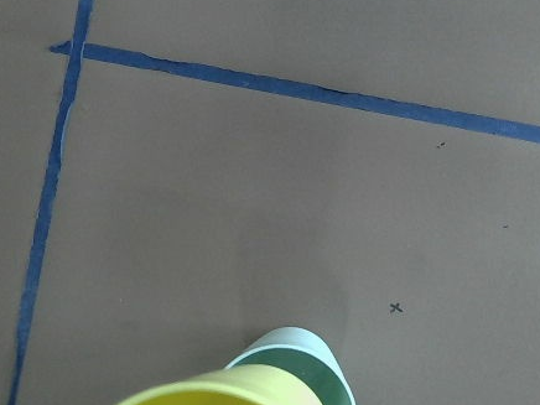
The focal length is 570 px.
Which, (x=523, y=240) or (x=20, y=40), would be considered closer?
(x=523, y=240)

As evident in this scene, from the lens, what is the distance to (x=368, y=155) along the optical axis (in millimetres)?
360

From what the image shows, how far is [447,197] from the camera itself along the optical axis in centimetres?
35.5

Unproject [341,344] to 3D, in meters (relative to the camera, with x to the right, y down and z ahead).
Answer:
(0.046, 0.091, 0.364)

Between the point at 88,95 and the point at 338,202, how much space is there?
0.177 m

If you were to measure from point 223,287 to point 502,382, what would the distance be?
186 mm

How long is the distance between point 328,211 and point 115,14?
0.188 m

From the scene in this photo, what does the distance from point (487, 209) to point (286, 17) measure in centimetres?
17.5

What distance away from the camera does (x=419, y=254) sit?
35.8cm

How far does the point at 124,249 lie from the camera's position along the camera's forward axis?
377mm

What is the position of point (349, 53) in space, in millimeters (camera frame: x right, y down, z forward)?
(50, -94, 360)

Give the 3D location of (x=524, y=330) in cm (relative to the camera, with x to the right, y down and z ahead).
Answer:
(15.9, 8.0, 35.2)

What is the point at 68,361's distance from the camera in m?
0.382

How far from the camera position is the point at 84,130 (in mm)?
379

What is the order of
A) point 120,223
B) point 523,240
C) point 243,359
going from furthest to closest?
point 120,223 > point 523,240 > point 243,359

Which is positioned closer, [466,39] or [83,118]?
[466,39]

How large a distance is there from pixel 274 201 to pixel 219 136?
5.4 cm

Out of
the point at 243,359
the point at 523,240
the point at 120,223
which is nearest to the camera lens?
the point at 243,359

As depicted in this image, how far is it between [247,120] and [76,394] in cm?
21.3

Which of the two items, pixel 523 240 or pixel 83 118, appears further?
pixel 83 118

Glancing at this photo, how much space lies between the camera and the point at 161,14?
0.373 metres

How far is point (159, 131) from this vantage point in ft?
1.226

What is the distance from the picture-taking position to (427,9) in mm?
355
